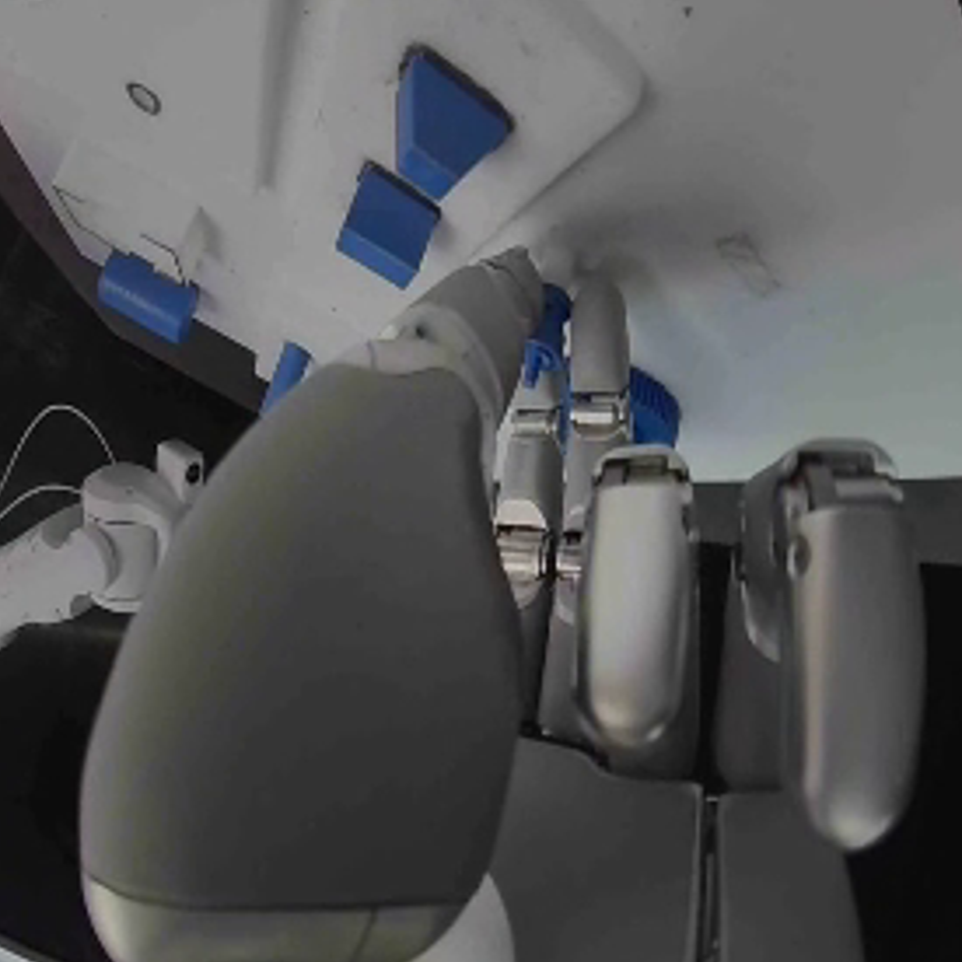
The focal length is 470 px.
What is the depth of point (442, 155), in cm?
7.7
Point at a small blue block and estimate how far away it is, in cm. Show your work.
Location: (442, 124)
Opposite edges: (399, 89), (475, 166)
Size in the image = sqrt((475 - 399)**2 + (166 - 89)**2) = 108 px
Actual size ~ 1.9 cm
Depth = focal length * actual size / size in the image = 470 * 1.9 / 108 = 8.3 cm
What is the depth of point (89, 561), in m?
0.35
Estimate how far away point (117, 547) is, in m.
0.36
